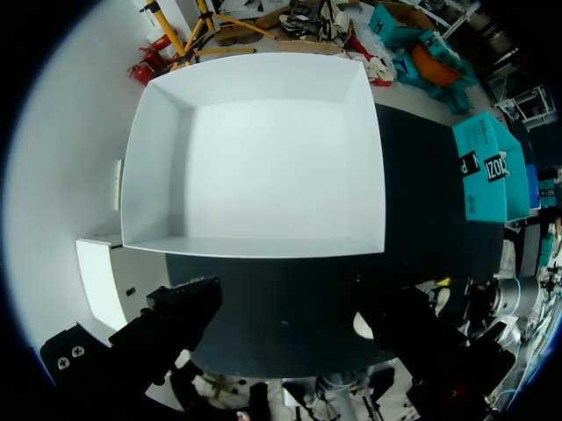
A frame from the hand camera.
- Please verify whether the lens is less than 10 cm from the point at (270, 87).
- No
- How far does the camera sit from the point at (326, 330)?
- About 34.8 cm from the camera.
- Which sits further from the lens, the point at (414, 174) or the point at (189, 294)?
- Looks like the point at (414, 174).
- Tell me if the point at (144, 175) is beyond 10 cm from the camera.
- Yes
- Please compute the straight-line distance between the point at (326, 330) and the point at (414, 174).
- Looks like 40.5 cm.
